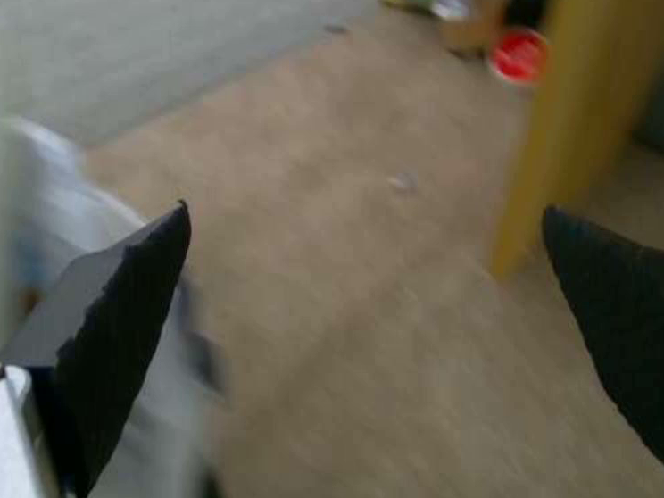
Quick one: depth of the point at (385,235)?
Around 62.4 cm.
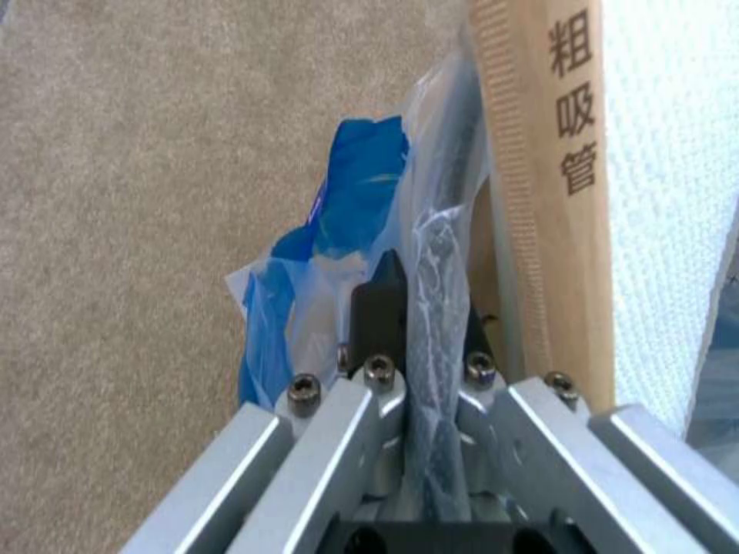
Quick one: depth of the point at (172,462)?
Around 32.6 cm.
